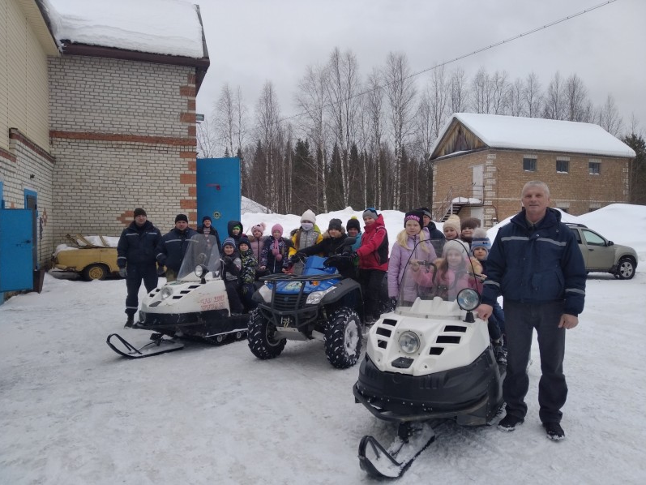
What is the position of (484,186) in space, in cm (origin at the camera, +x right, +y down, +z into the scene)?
(959, -335, 2796)

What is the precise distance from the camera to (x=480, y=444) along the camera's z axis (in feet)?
10.4

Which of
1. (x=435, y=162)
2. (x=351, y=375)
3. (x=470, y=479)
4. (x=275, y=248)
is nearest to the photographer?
(x=470, y=479)

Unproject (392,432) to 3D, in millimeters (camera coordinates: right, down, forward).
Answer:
(503, 1372, 3395)

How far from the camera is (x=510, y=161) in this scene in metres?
27.8

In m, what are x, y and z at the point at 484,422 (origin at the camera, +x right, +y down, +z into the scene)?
(1.05, 1.17, 3.07)

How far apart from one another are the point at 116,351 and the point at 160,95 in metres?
9.78

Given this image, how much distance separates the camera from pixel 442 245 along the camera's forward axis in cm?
361

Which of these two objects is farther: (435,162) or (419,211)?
(435,162)

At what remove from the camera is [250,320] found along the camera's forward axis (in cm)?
532

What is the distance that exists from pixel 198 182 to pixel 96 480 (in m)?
11.8

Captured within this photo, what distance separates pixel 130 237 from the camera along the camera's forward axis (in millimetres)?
6947

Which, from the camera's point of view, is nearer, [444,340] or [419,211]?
[444,340]

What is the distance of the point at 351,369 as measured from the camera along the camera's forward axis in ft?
16.0

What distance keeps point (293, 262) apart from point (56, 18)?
36.3ft

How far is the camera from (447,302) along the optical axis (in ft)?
11.1

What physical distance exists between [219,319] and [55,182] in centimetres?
920

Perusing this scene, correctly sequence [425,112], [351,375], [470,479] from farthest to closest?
[425,112], [351,375], [470,479]

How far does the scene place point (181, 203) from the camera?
13364mm

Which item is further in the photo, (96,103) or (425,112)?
(425,112)

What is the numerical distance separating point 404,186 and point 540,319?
1559 inches

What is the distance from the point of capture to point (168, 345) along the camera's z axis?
6.10m

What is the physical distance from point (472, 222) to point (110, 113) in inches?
434
